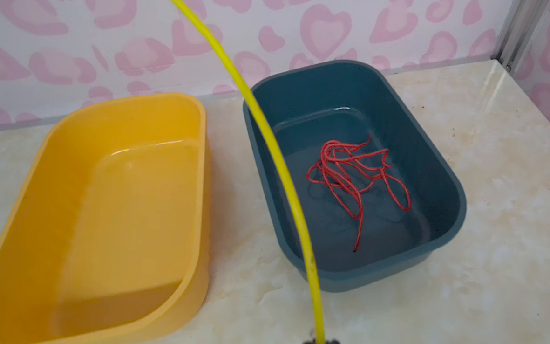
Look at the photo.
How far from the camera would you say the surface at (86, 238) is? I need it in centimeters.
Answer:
35.2 centimetres.
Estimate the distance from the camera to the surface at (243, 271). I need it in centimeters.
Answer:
30.6 centimetres.
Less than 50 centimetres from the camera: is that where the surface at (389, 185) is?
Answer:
Yes.
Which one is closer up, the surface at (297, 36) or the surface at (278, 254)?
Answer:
The surface at (278, 254).
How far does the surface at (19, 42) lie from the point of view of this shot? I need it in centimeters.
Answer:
44.0 centimetres.
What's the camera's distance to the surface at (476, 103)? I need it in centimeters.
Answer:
39.6 centimetres.
